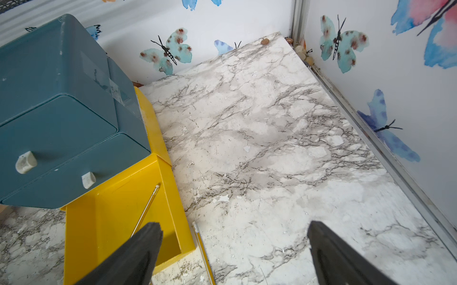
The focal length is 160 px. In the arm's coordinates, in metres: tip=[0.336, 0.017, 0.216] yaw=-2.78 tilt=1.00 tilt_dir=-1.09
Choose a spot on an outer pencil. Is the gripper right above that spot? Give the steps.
Outer pencil: at (201, 246)
Spot straight below the gripper: (252, 238)
Gap right in the picture ≈ -0.089 m
Gap up in the picture ≈ -0.012 m
Picture right, in the arm's axes = (cos(yaw), sin(yaw)) = (cos(-2.78), sin(-2.78)) = (-0.935, -0.354)
Picture up, in the arm's axes = (-sin(yaw), cos(yaw)) = (0.354, -0.935)
Move = gap right × picture right + gap up × picture up = -0.089 × (-0.935, -0.354) + (-0.012) × (0.354, -0.935) = (0.079, 0.043) m
New position = tip + move = (0.336, 0.017) + (0.079, 0.043) = (0.415, 0.060) m
Length of the move = √(0.079² + 0.043²) = 0.090 m
Lined up (within 0.02 m)? 0.090 ≥ 0.02, so no
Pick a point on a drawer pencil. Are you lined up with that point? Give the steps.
Drawer pencil: at (145, 209)
Spot straight below the gripper: (252, 238)
Gap right in the picture ≈ -0.209 m
Gap up in the picture ≈ 0.046 m
Picture right, in the arm's axes = (cos(yaw), sin(yaw)) = (cos(-2.78), sin(-2.78)) = (-0.935, -0.354)
Picture up, in the arm's axes = (-sin(yaw), cos(yaw)) = (0.354, -0.935)
Move = gap right × picture right + gap up × picture up = -0.209 × (-0.935, -0.354) + 0.046 × (0.354, -0.935) = (0.212, 0.031) m
New position = tip + move = (0.336, 0.017) + (0.212, 0.031) = (0.548, 0.048) m
Length of the move = √(0.212² + 0.031²) = 0.214 m
Lined up (within 0.02 m)? 0.214 ≥ 0.02, so no
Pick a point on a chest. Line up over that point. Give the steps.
Chest: at (56, 86)
Spot straight below the gripper: (252, 238)
Gap right in the picture ≈ -0.181 m
Gap up in the picture ≈ 0.126 m
Picture right, in the arm's axes = (cos(yaw), sin(yaw)) = (cos(-2.78), sin(-2.78)) = (-0.935, -0.354)
Picture up, in the arm's axes = (-sin(yaw), cos(yaw)) = (0.354, -0.935)
Move = gap right × picture right + gap up × picture up = -0.181 × (-0.935, -0.354) + 0.126 × (0.354, -0.935) = (0.214, -0.054) m
New position = tip + move = (0.336, 0.017) + (0.214, -0.054) = (0.550, -0.037) m
Length of the move = √(0.214² + (-0.054)²) = 0.221 m
Already lined up (within 0.02 m)? 0.221 ≥ 0.02, so no
